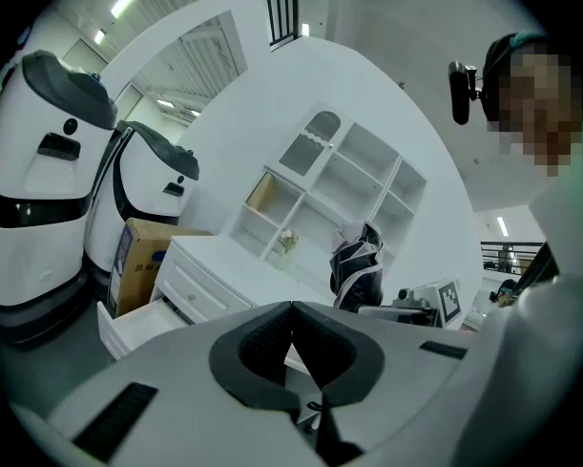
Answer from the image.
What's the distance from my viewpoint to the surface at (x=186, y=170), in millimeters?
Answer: Approximately 758 millimeters.
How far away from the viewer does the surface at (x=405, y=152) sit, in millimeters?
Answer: Approximately 1099 millimeters.
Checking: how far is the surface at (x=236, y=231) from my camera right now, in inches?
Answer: Approximately 39.4 inches.
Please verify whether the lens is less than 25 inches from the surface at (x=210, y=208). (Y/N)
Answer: N.
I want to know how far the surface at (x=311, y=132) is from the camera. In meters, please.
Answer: Approximately 0.843 meters.
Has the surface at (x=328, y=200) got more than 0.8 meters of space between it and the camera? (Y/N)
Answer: Y.
